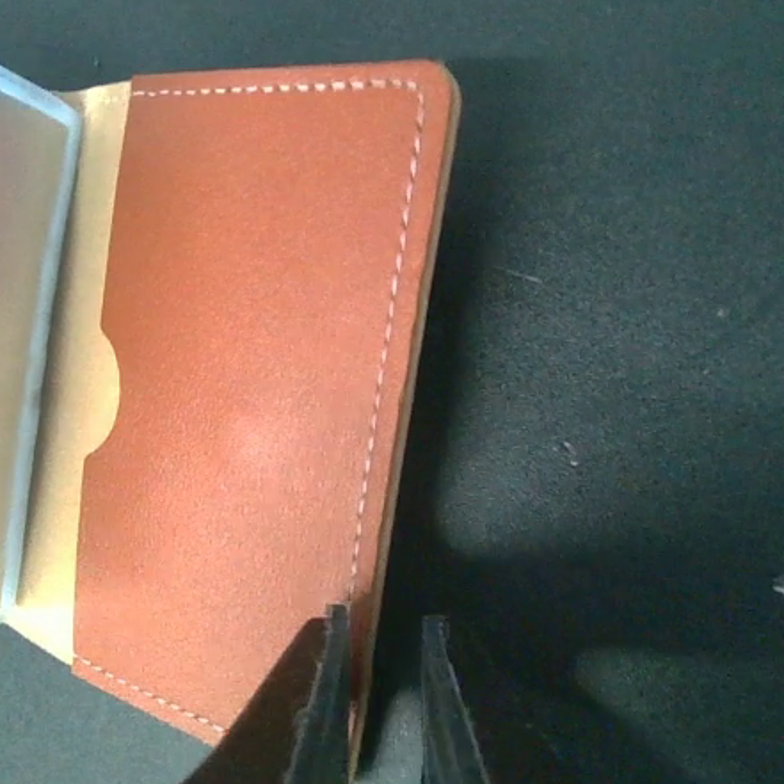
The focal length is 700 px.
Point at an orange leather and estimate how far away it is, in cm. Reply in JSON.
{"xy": [278, 200], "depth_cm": 9.8}
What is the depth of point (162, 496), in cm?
11.0
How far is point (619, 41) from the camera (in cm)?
9.2
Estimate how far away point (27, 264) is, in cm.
11.5
